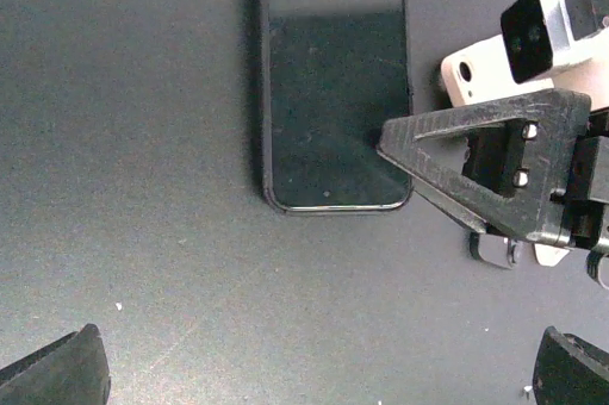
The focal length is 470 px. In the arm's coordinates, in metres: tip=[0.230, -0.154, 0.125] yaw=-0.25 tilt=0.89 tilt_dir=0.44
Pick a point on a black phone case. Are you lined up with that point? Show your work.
Black phone case: at (267, 180)
Spot straight below the gripper: (115, 297)
Error right in the image ≈ 0.065 m
Error up in the image ≈ 0.050 m
Image right, in the arm's axes = (cos(yaw), sin(yaw)) = (cos(-0.25), sin(-0.25)) = (0.969, -0.247)
Image up, in the arm's axes = (-sin(yaw), cos(yaw)) = (0.247, 0.969)
Move = error right × image right + error up × image up = 0.065 × (0.969, -0.247) + 0.050 × (0.247, 0.969) = (0.075, 0.032) m
New position = tip + move = (0.230, -0.154) + (0.075, 0.032) = (0.305, -0.122) m
Length of the move = √(0.075² + 0.032²) = 0.082 m
Lined up (within 0.02 m)? 0.082 ≥ 0.02, so no
